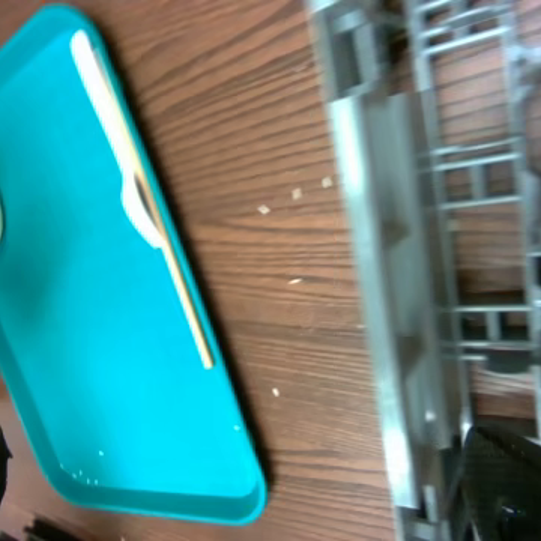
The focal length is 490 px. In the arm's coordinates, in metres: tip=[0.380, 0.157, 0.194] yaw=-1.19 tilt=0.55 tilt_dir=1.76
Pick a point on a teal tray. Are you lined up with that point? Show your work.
Teal tray: at (139, 436)
Spot straight below the gripper: (378, 290)
Error right in the picture ~ -0.223 m
Error up in the picture ~ -0.221 m
Picture right, in the arm's axes = (cos(yaw), sin(yaw)) = (cos(-1.19), sin(-1.19)) = (0.372, -0.928)
Picture up, in the arm's axes = (-sin(yaw), cos(yaw)) = (0.928, 0.372)
Move = error right * picture right + error up * picture up = -0.223 * (0.372, -0.928) + (-0.221) * (0.928, 0.372) = (-0.288, 0.125) m
Goal = tip + move = (0.380, 0.157) + (-0.288, 0.125) = (0.092, 0.282) m
Length of the move = sqrt((-0.288)**2 + 0.125**2) = 0.314 m
Lined up (within 0.02 m)? 0.314 >= 0.02, so no
